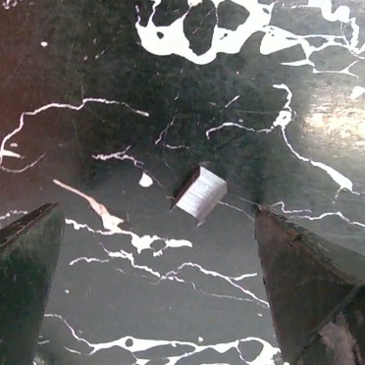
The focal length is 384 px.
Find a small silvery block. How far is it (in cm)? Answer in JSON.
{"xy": [198, 194], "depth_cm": 15.5}
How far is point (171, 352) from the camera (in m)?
0.20
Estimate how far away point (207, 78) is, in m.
0.14
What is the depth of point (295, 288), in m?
0.11
